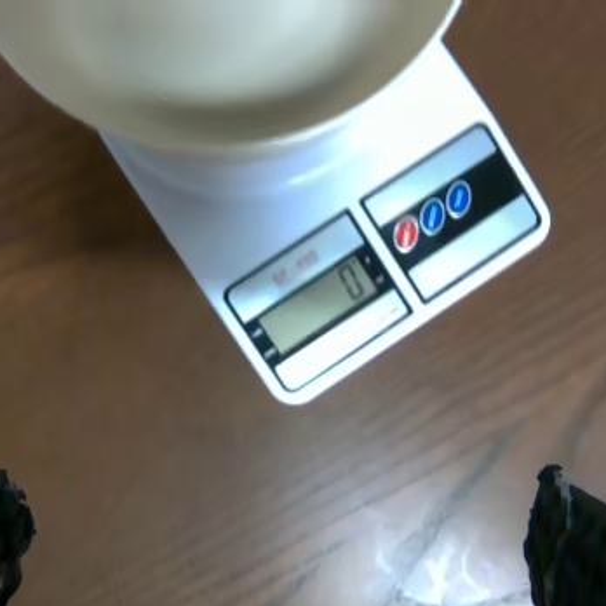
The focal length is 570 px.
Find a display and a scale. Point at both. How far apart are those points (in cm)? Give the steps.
Display: at (342, 289), depth ~ 25.2 cm
Scale: at (342, 234), depth ~ 25.1 cm
Gap across the image ~ 2.5 cm
Depth gap = 25.2 - 25.1 = 0.1 cm
Straight-line distance = sqrt(gap across the image**2 + depth gap**2) = sqrt(2.5**2 + 0.1**2) = 2.5 cm
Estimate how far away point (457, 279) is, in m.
0.257
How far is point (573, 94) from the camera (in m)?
0.276
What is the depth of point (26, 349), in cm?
26.7
